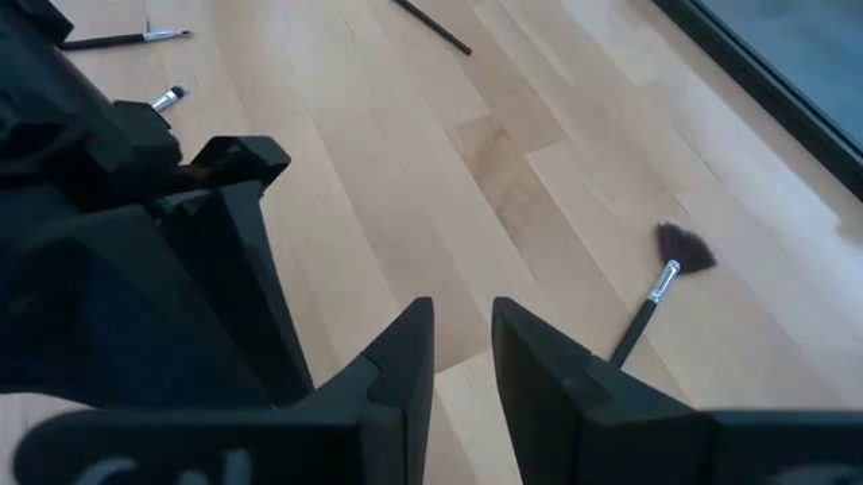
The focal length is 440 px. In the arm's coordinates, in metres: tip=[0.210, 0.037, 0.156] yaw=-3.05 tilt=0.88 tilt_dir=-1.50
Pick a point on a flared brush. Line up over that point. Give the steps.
Flared brush: pixel (658, 286)
Spot straight below the gripper: (440, 416)
Gap right in the image ≈ 0.150 m
Gap up in the image ≈ 0.085 m
Image right, in the arm's axes = (cos(yaw), sin(yaw)) = (cos(-3.05), sin(-3.05)) = (-0.996, -0.091)
Image up, in the arm's axes = (-sin(yaw), cos(yaw)) = (0.091, -0.996)
Move = gap right · image right + gap up · image up = 0.150 · (-0.996, -0.091) + 0.085 · (0.091, -0.996) = (-0.142, -0.098) m
New position = tip + move = (0.210, 0.037) + (-0.142, -0.098) = (0.068, -0.061) m
Length of the move = √((-0.142)² + (-0.098)²) = 0.173 m
Lined up before moving (within 0.02 m)? 0.173 ≥ 0.02, so no
